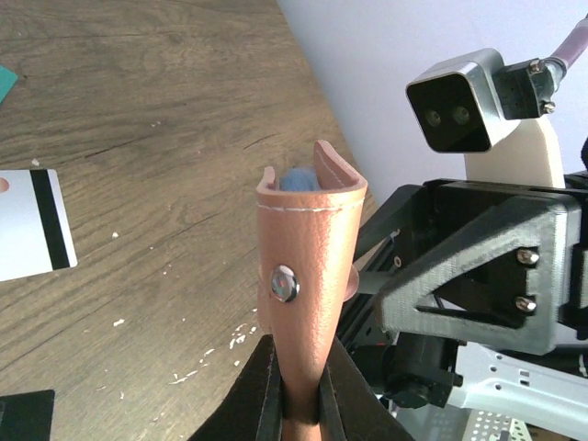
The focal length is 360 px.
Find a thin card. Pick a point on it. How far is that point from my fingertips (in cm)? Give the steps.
Where the fingertips would meet: at (300, 354), depth ≈ 9.5 cm
Thin card: at (35, 234), depth ≈ 28.4 cm
Ahead = object depth - fingertip depth = 28.4 - 9.5 = 18.9 cm
Right of the fingertips ≈ -21.0 cm
Down from the fingertips ≈ -2.6 cm
Total distance = √(ahead² + right² + down²) = √(18.9² + (-21.0)² + (-2.6)²) = 28.4 cm
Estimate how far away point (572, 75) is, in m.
0.472
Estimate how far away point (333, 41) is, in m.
0.635
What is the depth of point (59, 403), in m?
0.269
